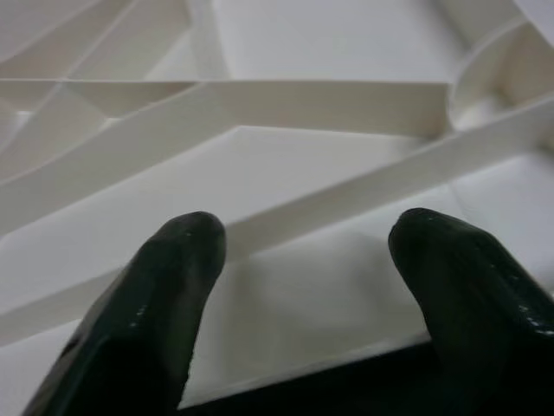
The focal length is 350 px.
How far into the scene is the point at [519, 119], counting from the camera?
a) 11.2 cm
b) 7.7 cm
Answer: a
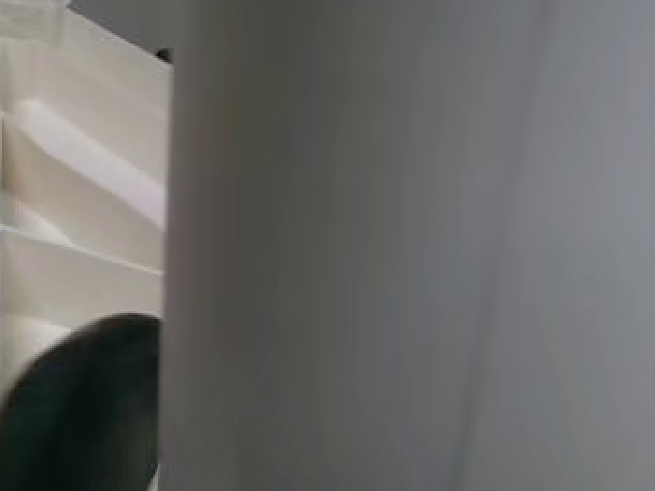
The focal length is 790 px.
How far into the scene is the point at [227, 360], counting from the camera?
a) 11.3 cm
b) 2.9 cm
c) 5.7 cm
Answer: c
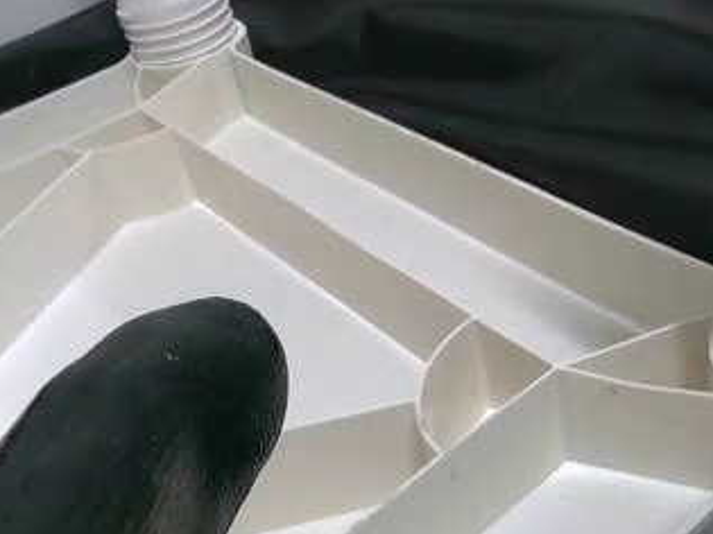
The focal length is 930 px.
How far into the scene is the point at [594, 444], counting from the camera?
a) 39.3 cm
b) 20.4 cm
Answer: b
